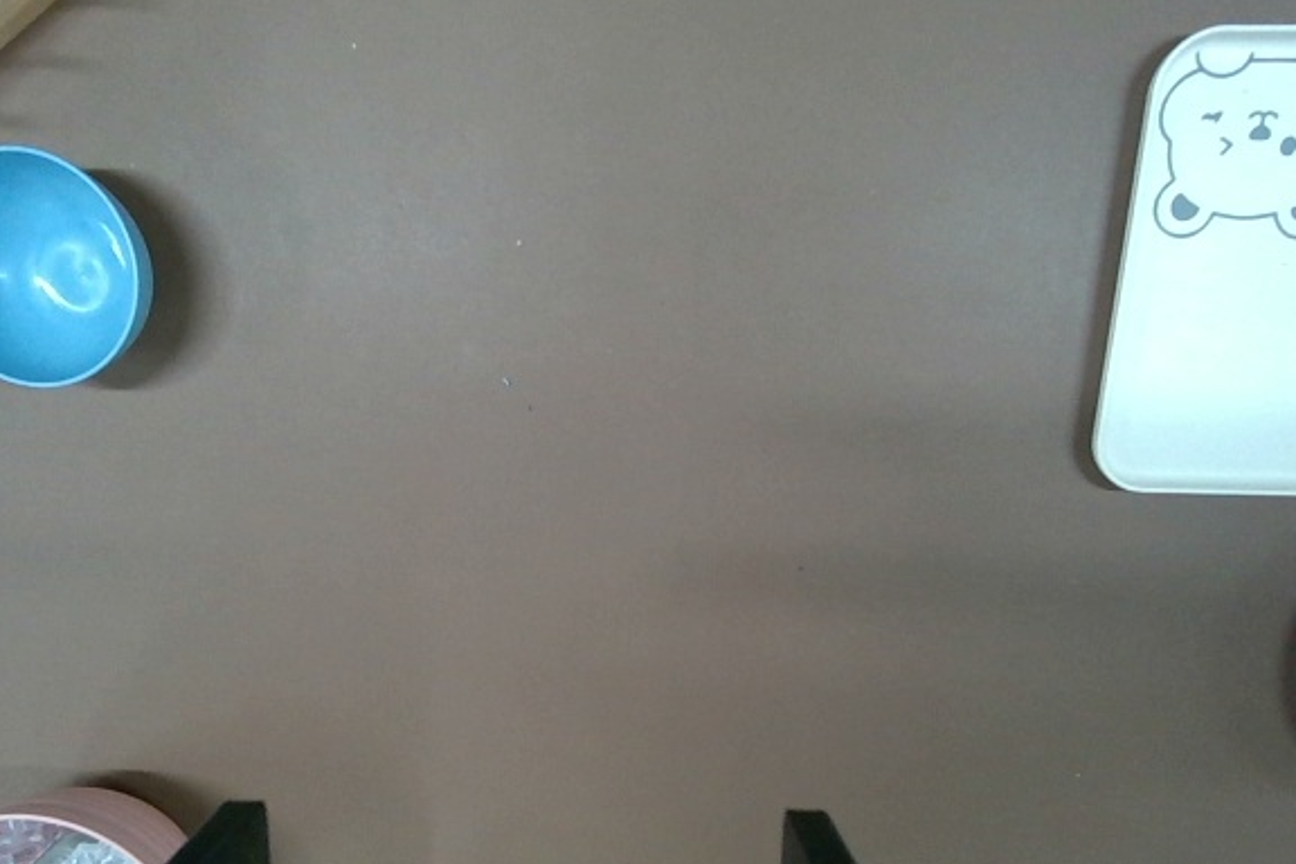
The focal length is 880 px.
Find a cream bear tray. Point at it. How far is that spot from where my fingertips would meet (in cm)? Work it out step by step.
Where the fingertips would meet: at (528, 857), depth ≈ 16.4 cm
Cream bear tray: at (1198, 383), depth ≈ 54.0 cm
Forward = object depth - fingertip depth = 54.0 - 16.4 = 37.6 cm
Right of the fingertips ≈ 39.5 cm
Down from the fingertips ≈ -15.2 cm
Straight-line distance = √(forward² + right² + down²) = √(37.6² + 39.5² + (-15.2)²) = 56.6 cm
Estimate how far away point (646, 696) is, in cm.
60.9
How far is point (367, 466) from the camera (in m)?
0.580
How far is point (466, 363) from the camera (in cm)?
56.1
